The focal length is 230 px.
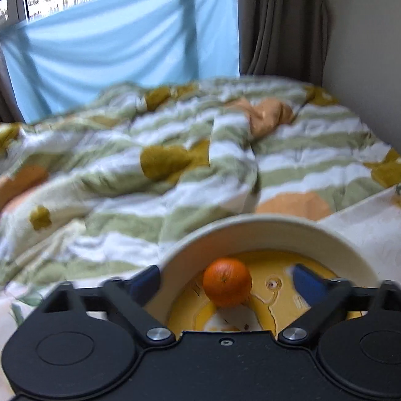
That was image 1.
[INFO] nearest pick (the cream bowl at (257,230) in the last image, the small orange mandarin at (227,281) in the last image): small orange mandarin
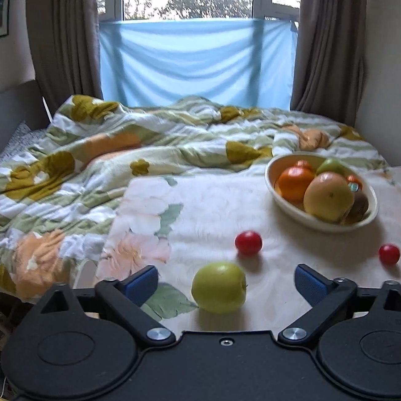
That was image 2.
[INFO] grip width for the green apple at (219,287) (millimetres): 50
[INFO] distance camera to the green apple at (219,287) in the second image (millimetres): 194
